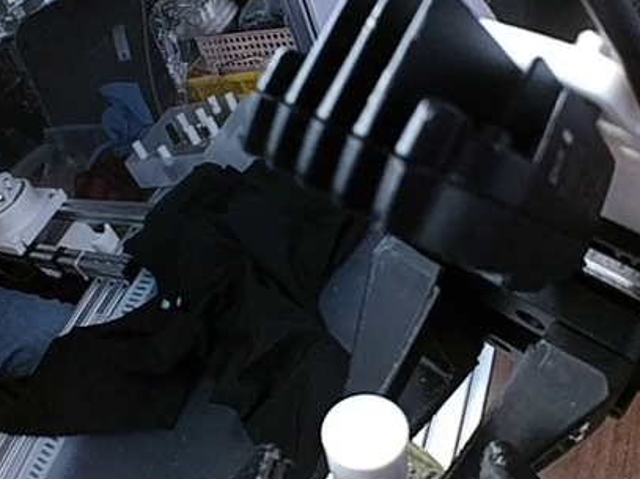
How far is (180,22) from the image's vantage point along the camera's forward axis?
3.004 feet

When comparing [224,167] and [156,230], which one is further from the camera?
[224,167]

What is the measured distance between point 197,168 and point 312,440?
485 mm

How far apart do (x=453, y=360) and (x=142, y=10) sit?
49.65 inches

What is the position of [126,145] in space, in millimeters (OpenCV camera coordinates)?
(-509, -236, 1324)

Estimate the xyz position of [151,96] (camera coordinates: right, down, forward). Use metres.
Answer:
(-0.428, -0.349, 1.266)

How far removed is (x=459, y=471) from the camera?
0.11m

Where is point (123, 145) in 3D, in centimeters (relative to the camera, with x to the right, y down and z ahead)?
(-51.7, -23.6, 132.1)

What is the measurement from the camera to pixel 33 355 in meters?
0.77

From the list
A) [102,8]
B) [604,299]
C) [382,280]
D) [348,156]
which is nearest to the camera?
[348,156]

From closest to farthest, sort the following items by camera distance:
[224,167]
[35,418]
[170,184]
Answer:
[35,418]
[224,167]
[170,184]

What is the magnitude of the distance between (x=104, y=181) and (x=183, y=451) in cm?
71.4

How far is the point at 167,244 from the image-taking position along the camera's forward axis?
68.4cm

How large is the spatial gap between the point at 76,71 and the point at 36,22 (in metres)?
0.20

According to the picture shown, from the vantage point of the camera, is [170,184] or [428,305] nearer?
[428,305]

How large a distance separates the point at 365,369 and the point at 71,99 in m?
1.48

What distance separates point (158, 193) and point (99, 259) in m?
0.17

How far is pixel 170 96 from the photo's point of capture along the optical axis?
1.25m

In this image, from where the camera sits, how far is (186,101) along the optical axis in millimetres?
967

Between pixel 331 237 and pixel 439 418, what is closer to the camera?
pixel 439 418

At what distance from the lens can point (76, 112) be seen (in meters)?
1.37

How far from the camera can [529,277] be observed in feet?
0.21

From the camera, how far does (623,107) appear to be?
57mm
